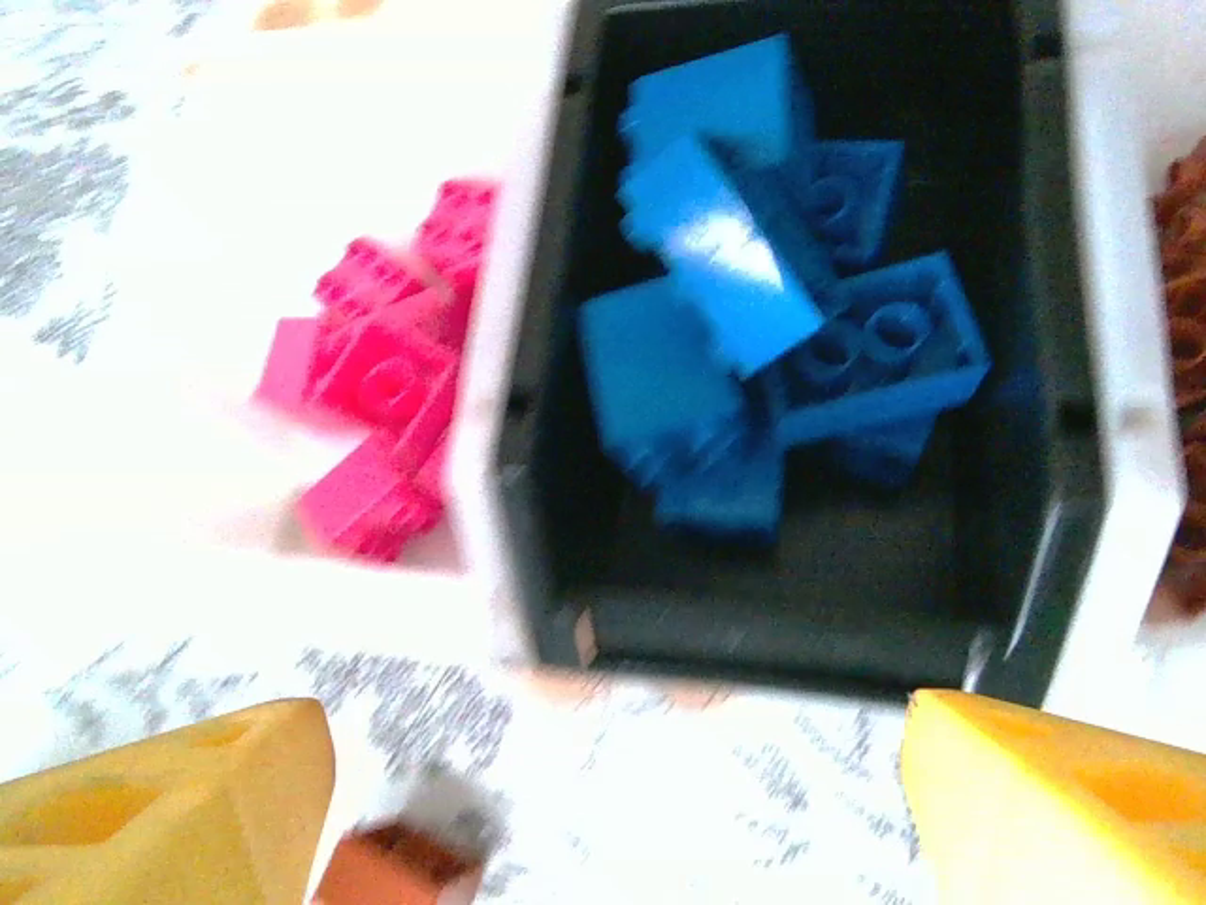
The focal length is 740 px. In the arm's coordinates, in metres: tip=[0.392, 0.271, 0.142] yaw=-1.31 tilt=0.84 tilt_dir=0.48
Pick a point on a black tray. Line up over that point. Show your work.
Black tray: pixel (754, 651)
Spot straight below the gripper: (721, 735)
Offset right in the image ~ 0.014 m
Offset up in the image ~ 0.018 m
Image right, in the arm's axes = (cos(yaw), sin(yaw)) = (cos(-1.31), sin(-1.31)) = (0.258, -0.966)
Image up, in the arm's axes = (-sin(yaw), cos(yaw)) = (0.966, 0.258)
Move = offset right * image right + offset up * image up = 0.014 * (0.258, -0.966) + 0.018 * (0.966, 0.258) = (0.021, -0.009) m
Target = tip + move = (0.392, 0.271) + (0.021, -0.009) = (0.413, 0.262) m
Length of the move = sqrt(0.021**2 + (-0.009)**2) = 0.023 m
Lined up before moving (within 0.02 m)? 0.023 >= 0.02, so no
